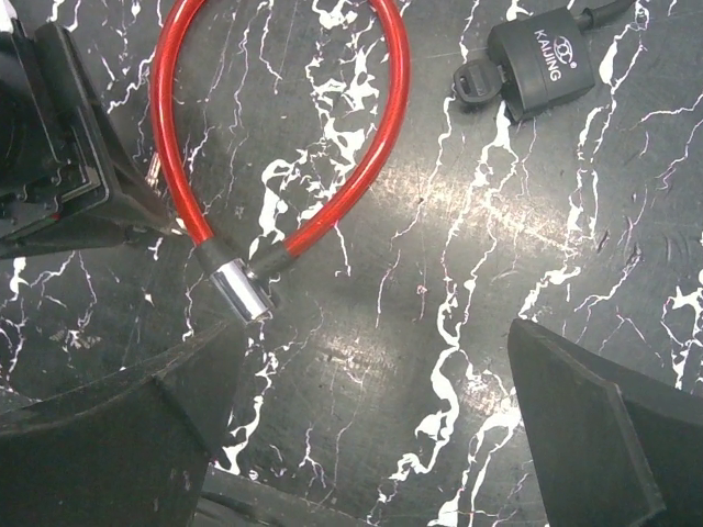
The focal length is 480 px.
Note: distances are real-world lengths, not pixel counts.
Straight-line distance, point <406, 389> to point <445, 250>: 9.6 centimetres.
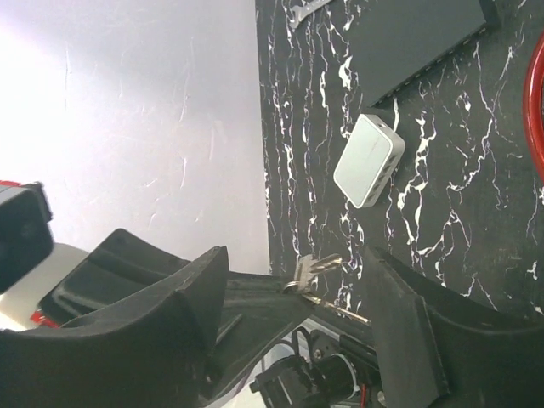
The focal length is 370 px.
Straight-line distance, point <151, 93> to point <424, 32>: 50.4 centimetres.
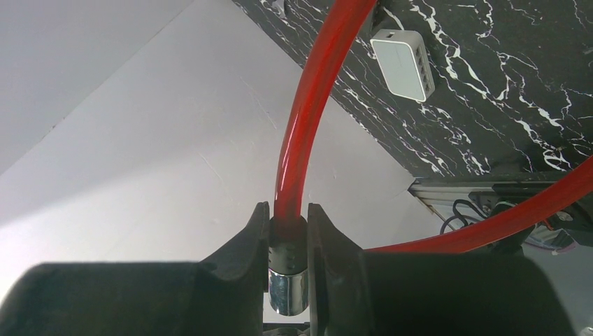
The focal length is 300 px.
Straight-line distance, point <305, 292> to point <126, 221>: 72.1 centimetres.
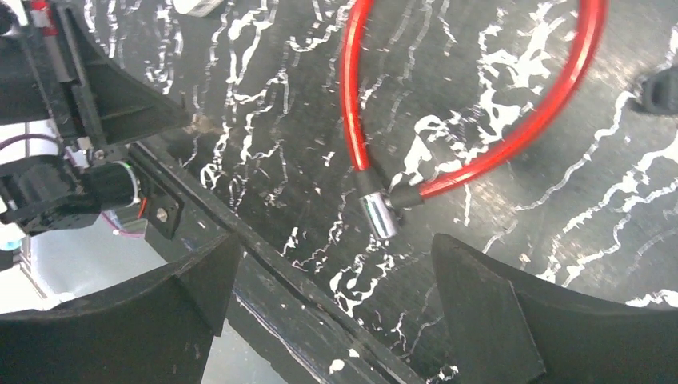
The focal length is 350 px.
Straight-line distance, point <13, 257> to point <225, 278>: 106.0 centimetres.
